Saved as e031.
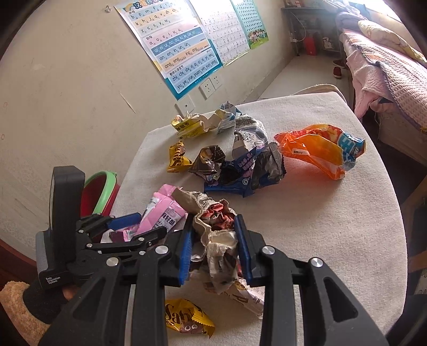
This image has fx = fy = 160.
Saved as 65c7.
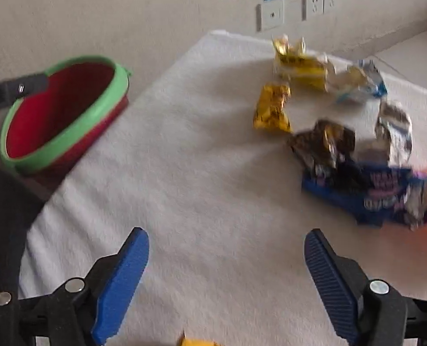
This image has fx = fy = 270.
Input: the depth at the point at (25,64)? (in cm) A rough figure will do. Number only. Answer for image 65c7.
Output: 44
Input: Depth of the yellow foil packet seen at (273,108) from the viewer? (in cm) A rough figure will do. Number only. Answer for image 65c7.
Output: 26
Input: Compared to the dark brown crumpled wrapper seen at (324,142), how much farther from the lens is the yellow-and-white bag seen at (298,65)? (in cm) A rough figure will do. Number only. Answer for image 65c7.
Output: 7
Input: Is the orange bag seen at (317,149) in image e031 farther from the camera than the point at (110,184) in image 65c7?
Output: no
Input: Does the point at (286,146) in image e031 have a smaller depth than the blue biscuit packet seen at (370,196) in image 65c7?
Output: yes
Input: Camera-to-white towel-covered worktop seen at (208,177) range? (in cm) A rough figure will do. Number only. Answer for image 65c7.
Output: 27
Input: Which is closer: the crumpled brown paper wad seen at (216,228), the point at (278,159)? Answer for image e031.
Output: crumpled brown paper wad seen at (216,228)
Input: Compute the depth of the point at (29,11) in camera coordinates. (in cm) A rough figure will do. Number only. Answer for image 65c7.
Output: 37
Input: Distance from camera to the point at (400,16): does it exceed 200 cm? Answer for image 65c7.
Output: no
